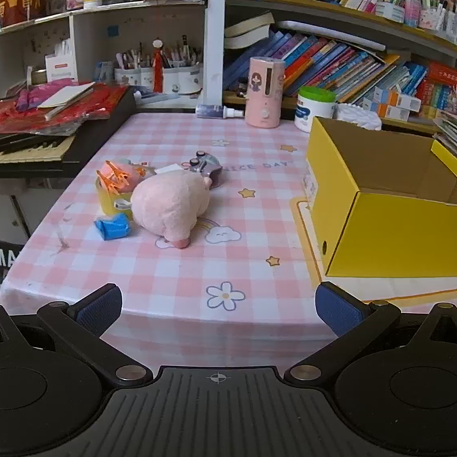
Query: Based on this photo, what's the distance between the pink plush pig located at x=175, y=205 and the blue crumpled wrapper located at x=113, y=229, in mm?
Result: 92 mm
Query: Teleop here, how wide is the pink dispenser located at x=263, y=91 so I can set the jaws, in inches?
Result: 3.1 in
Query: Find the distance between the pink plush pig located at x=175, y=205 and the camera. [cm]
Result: 32.1 cm
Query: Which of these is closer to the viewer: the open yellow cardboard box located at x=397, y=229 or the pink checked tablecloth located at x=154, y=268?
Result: the open yellow cardboard box
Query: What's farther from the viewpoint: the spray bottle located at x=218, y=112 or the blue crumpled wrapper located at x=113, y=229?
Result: the spray bottle
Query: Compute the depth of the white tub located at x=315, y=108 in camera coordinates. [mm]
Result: 627 mm
